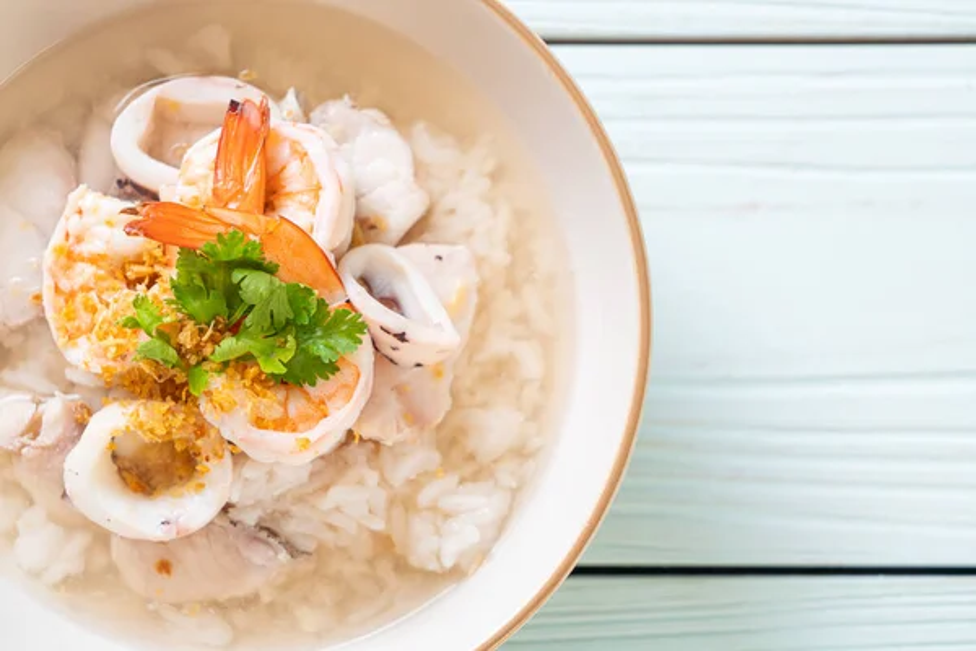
1. What gripper opening do I need for the shrimp at (265,401) (millimetres)? Roughly is fine.
35 mm
2. Can you estimate how long the cooked shrimp tail at (252,225) is (millimetres)? Roughly is fine.
45 mm
3. What's the biggest dimension of the shrimp at (265,401) (millimetres)? Roughly is fine.
54 mm
